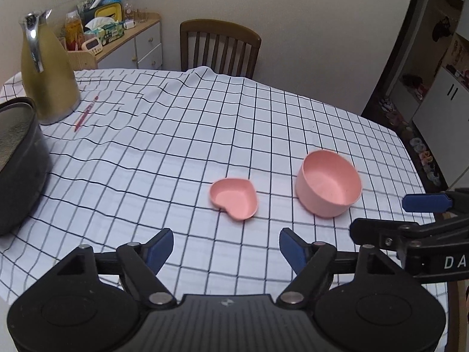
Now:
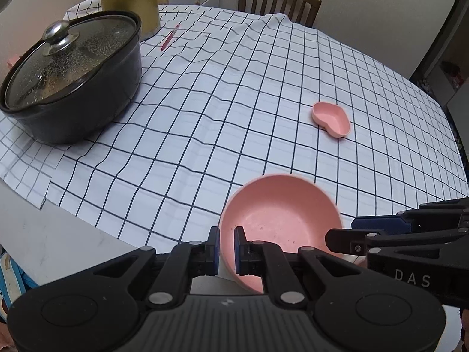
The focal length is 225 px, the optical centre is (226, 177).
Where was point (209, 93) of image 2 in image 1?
[104, 185]
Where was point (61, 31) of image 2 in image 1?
out of view
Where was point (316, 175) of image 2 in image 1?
[210, 271]
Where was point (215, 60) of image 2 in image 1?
[118, 141]
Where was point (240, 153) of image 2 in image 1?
hidden
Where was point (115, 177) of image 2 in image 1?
[28, 273]
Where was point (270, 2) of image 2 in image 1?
[211, 48]
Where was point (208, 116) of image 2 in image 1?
[101, 212]
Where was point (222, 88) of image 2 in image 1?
[119, 175]
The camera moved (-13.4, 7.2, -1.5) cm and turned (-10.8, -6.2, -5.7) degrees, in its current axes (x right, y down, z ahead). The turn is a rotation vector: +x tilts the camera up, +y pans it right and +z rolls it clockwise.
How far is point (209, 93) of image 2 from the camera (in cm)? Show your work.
Same point in image 1: (104, 185)
Lens distortion: too large to triangulate
Depth by eye: about 36.7 cm
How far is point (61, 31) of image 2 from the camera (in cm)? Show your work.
Same point in image 1: out of view, so can't triangulate
Depth by eye: about 21.2 cm
